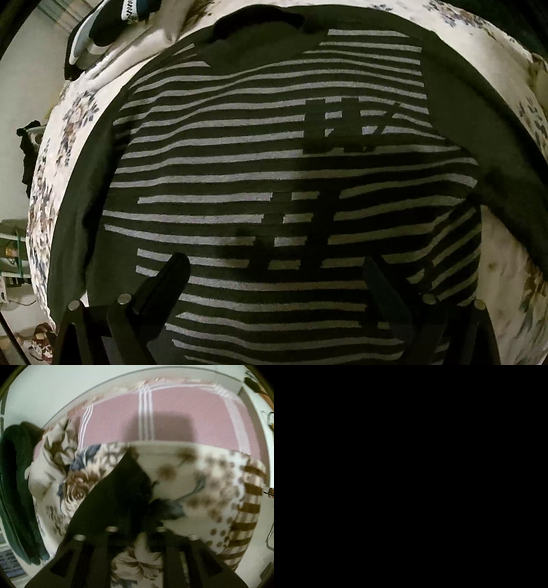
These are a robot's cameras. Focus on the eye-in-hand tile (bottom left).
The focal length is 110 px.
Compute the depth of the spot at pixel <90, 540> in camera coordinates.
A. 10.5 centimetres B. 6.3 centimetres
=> B.
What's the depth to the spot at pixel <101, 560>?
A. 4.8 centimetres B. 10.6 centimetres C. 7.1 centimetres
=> A.
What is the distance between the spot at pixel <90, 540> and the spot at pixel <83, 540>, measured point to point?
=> 0.5 centimetres
